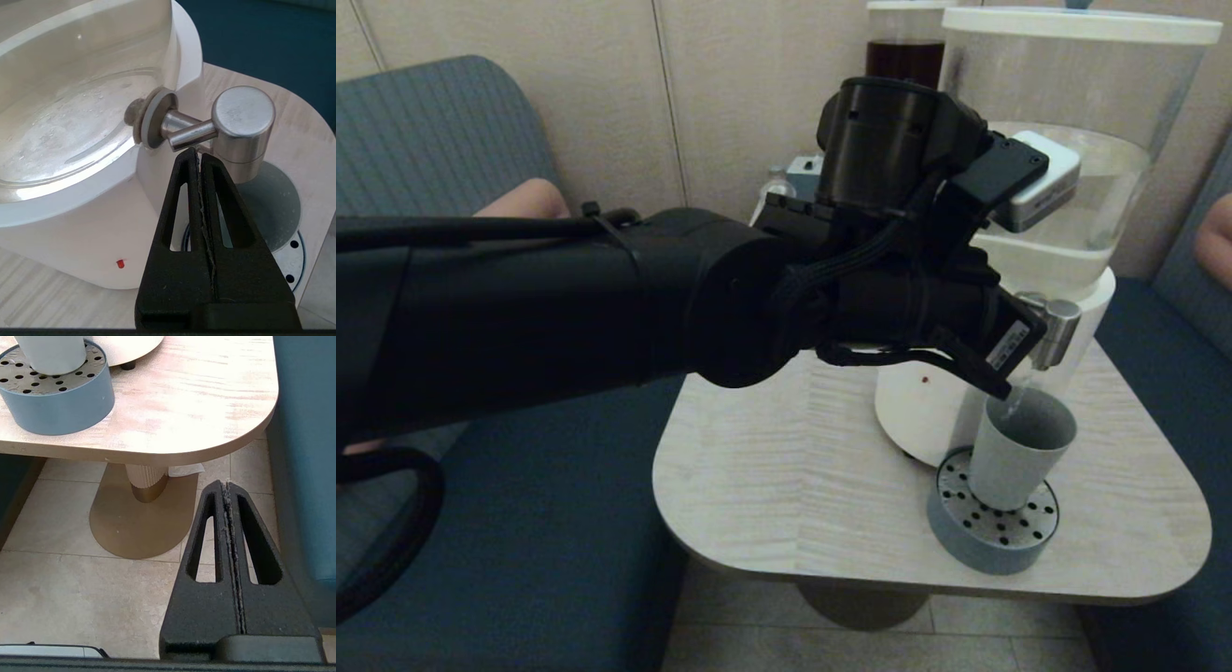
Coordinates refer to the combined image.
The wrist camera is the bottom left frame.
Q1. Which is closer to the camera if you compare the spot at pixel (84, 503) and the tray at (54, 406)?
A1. the tray at (54, 406)

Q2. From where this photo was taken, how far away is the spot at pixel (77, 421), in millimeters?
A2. 333 millimeters

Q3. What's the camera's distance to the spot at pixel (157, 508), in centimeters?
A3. 114.1 centimeters

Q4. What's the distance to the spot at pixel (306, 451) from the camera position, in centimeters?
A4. 72.4 centimeters

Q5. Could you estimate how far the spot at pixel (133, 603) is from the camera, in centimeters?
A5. 94.7 centimeters

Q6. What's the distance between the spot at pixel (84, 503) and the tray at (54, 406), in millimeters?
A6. 899 millimeters

